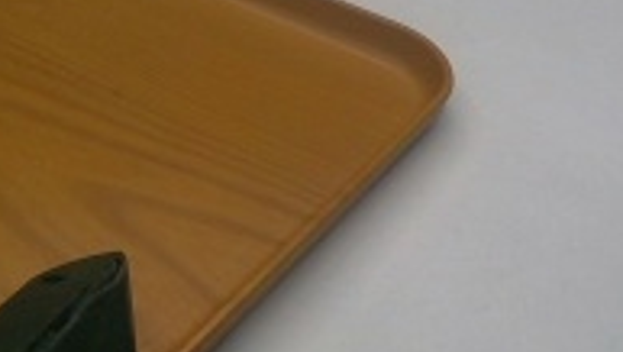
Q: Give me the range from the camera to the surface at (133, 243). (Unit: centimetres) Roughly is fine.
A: 18 cm
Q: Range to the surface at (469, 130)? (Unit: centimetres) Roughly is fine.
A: 24 cm
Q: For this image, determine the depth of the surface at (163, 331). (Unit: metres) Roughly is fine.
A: 0.16 m
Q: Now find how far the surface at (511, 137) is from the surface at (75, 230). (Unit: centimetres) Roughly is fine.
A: 14 cm
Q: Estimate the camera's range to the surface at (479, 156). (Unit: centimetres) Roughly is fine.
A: 23 cm
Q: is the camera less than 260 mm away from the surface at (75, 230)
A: yes
